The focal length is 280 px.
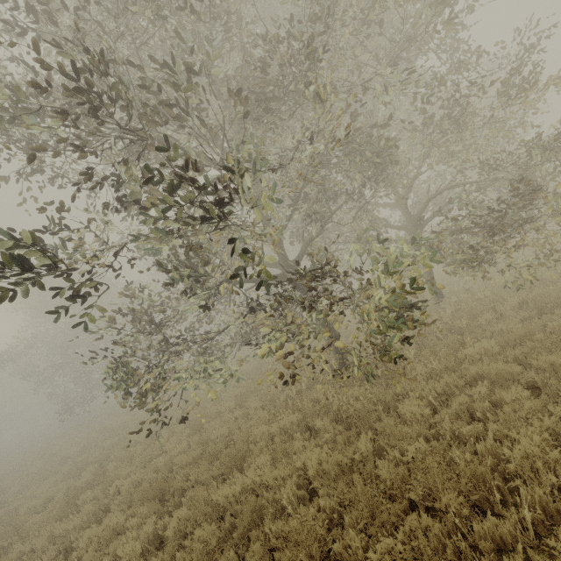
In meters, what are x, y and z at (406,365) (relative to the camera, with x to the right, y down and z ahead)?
(3.34, 2.27, 7.45)

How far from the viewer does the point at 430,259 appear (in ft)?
13.5

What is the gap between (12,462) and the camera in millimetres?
23312

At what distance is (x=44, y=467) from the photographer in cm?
1633

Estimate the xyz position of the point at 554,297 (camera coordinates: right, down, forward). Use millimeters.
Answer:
(7225, 451, 7398)

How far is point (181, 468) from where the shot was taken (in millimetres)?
7941

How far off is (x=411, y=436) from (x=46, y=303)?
107ft

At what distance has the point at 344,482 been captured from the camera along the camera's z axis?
5.20 m

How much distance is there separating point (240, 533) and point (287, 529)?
1147 millimetres

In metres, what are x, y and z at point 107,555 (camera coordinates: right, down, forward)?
(-3.74, 5.93, 6.05)

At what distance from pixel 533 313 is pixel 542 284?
2152 millimetres

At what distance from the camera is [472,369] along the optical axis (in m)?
6.38

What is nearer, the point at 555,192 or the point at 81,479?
the point at 555,192

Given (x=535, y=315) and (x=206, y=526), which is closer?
(x=206, y=526)

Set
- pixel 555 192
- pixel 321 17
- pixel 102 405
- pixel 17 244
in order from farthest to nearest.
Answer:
pixel 102 405 > pixel 555 192 > pixel 321 17 > pixel 17 244

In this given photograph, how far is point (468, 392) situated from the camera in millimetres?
5668

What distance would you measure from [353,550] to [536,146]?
9.94 metres

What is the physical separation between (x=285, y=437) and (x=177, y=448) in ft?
17.0

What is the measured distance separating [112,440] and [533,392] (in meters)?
17.5

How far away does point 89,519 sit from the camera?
310 inches

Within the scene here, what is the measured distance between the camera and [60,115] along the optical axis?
11.0 feet

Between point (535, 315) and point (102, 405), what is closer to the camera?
point (535, 315)

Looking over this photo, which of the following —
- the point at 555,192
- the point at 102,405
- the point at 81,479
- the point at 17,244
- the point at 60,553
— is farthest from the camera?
the point at 102,405
